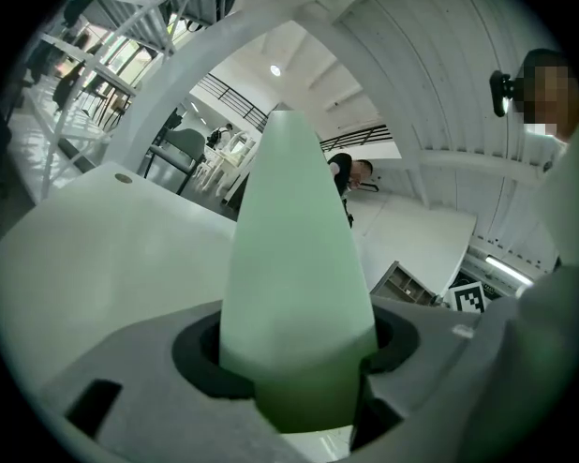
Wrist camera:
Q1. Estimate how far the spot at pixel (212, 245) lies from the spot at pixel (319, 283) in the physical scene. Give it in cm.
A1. 38.6

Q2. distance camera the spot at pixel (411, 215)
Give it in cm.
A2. 240.7

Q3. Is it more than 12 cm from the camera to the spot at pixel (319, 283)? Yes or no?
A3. No.

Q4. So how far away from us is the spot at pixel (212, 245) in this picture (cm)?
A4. 37.5

